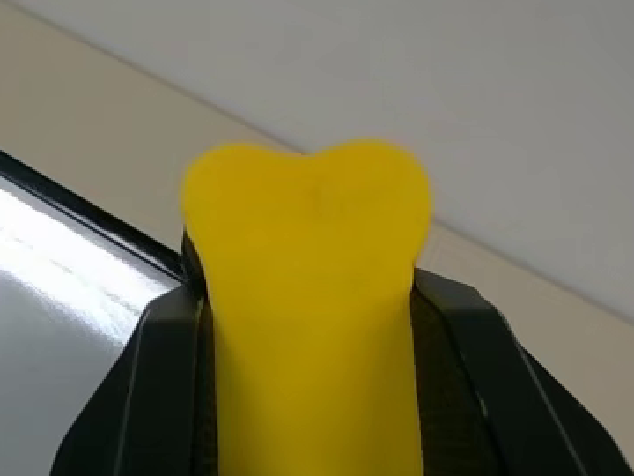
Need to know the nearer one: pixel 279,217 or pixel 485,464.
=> Pixel 485,464.
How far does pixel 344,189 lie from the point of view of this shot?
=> Around 0.102 m.
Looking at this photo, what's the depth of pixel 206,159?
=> Around 0.102 m.
